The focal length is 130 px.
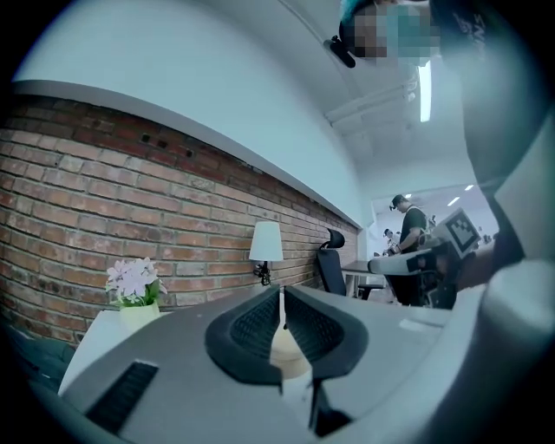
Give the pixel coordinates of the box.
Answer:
(289, 349)

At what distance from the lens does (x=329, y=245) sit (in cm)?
105.9

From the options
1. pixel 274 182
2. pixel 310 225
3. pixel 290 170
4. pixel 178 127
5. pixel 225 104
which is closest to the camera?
pixel 178 127

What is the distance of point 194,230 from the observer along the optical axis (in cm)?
47.3

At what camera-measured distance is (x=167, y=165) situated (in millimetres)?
404

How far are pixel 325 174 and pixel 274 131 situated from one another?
70.0 cm

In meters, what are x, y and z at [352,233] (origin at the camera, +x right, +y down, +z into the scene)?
(1.404, 0.245, 2.342)

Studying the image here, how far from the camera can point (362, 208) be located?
114.11 inches

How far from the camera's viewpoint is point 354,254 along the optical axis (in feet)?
7.673

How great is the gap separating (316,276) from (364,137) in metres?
3.030

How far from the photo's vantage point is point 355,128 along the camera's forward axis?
6.908 ft

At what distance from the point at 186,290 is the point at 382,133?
383.9 centimetres

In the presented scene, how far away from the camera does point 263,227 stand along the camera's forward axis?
0.589m

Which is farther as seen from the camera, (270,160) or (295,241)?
(295,241)

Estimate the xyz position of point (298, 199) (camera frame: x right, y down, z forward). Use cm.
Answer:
(15.3, -17.2, 104.4)

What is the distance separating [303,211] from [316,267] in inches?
21.18

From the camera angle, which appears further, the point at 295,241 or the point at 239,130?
the point at 295,241

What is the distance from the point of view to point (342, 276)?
1205 millimetres
